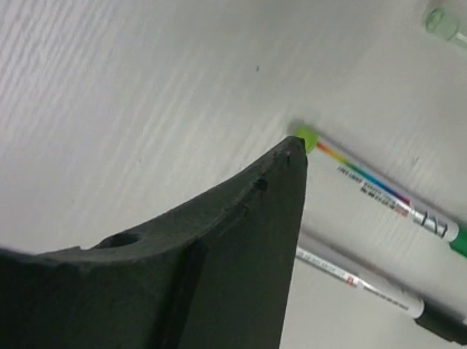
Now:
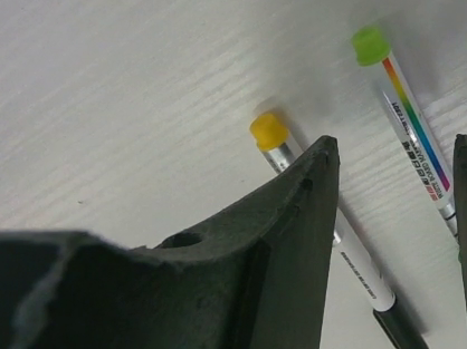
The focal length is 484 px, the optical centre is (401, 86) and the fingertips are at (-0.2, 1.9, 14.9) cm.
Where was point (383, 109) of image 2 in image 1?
[335, 175]
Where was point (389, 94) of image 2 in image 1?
[332, 164]
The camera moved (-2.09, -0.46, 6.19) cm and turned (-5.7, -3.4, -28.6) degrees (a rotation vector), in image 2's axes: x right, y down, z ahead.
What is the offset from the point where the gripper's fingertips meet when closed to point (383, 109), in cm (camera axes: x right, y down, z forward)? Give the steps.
Same point in image 1: (335, 175)
Lens distortion: small
With the camera's turn undone = (335, 175) rotated by (5.7, 3.4, 28.6) degrees = (341, 93)
Disparity in x = 341 − 383 = -42 px
Pixels from centre = 341 − 401 = -60 px
Depth = (focal length × move right − pixels from centre × move ahead) / disparity = (484 × (-2.09) − (-60) × 6.19) / (-42) = (-1011.56 − (-371.4)) / (-42) = -640.16 / (-42) = 15.2 cm
Right of the camera = (x − centre x) × depth / focal length = (383 − 401) × 15.2 / 484 = -0.6 cm
Down from the camera = (y − centre y) × depth / focal length = (109 − 86) × 15.2 / 484 = 0.7 cm
From the fingertips = (right, down, depth) − fingertips = (-0.6, 0.7, 15.2) − (-0.2, 1.9, 14.9) = (-0.4, -1.2, 0.3) cm
Would closing now pinch that exact spot? maybe
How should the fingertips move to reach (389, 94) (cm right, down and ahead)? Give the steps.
Same point in image 1: (332, 164)
Lens distortion: small
With the camera's turn undone = (332, 164) rotated by (5.7, 3.4, 28.6) degrees = (344, 82)
Disparity in x = 344 − 389 = -45 px
Pixels from centre = 344 − 401 = -57 px
Depth = (focal length × move right − pixels from centre × move ahead) / disparity = (484 × (-2.09) − (-57) × 6.19) / (-45) = (-1011.56 − (-352.83)) / (-45) = -658.73 / (-45) = 14.6 cm
Right of the camera = (x − centre x) × depth / focal length = (389 − 401) × 14.6 / 484 = -0.4 cm
Down from the camera = (y − centre y) × depth / focal length = (94 − 86) × 14.6 / 484 = 0.2 cm
From the fingertips = (right, down, depth) − fingertips = (-0.4, 0.2, 14.6) − (-0.2, 1.9, 14.9) = (-0.2, -1.7, -0.3) cm
Would closing now pinch that exact spot? maybe
